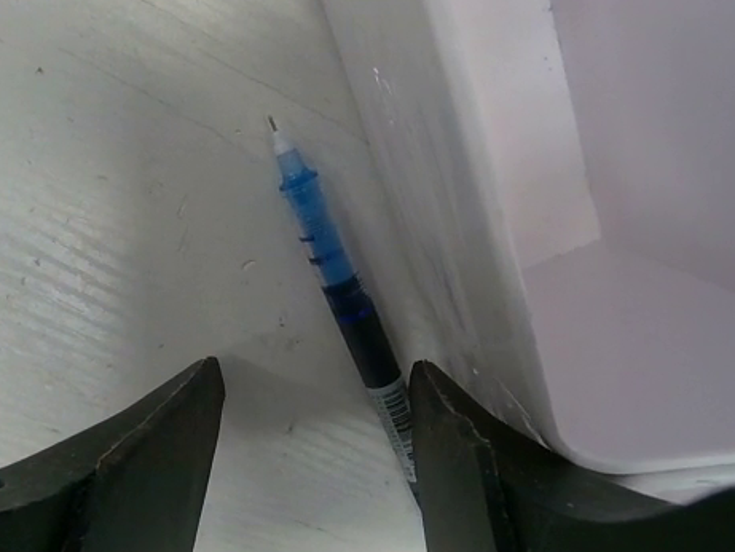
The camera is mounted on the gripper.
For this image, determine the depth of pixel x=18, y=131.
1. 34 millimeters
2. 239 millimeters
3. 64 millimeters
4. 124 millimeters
4
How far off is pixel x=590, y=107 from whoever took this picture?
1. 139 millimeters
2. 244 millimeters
1
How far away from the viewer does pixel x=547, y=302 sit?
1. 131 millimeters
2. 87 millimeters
1
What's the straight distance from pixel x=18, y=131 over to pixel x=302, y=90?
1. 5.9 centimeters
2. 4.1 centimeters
1
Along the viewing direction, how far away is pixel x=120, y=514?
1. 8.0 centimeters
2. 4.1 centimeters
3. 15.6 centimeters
1
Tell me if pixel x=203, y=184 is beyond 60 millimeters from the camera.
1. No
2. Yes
2
